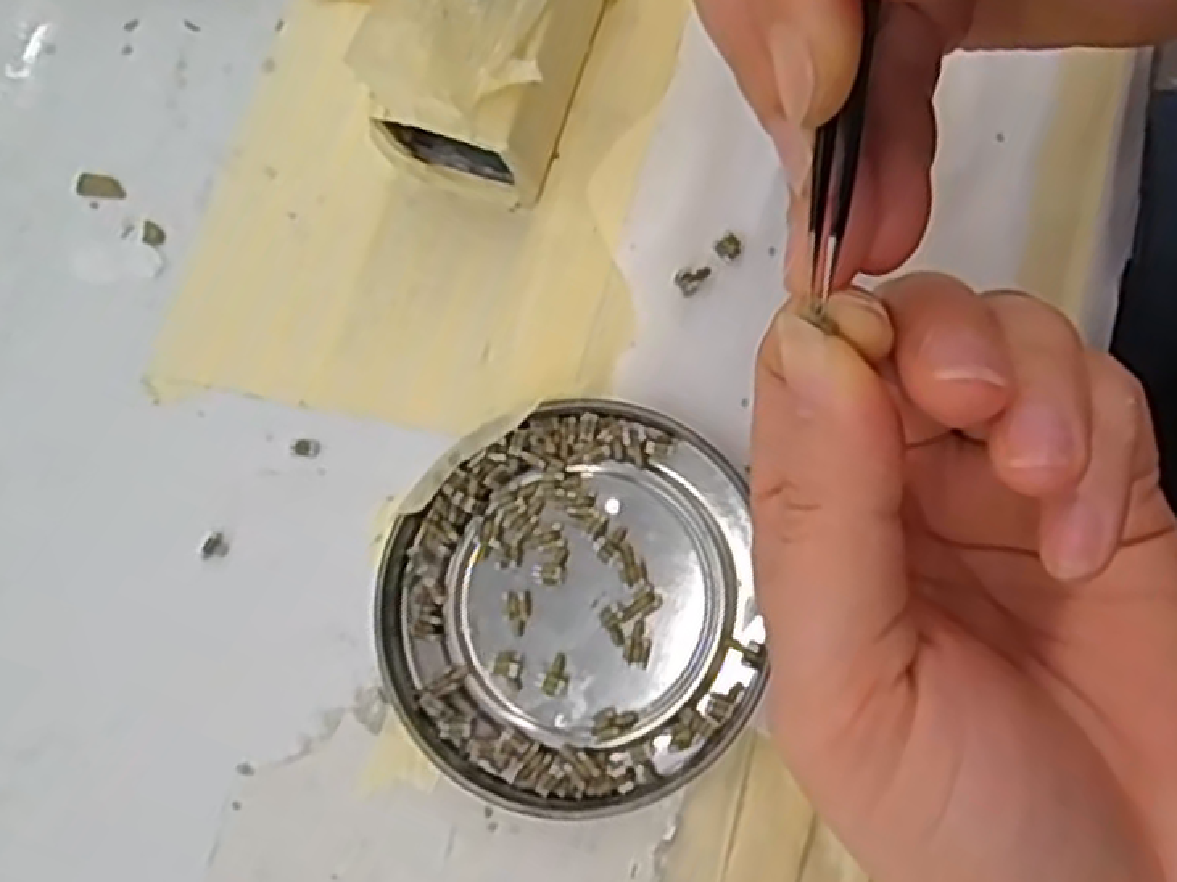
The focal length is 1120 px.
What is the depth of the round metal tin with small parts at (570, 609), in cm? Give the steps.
Edge pixels: (570, 399), (570, 819)
Physical size ≈ 8.6 cm
Size in pixels = 819 - 399 = 420 px
Distance = focal length · physical size / size in pixels = 1120 · 8.6 / 420 = 22.9 cm
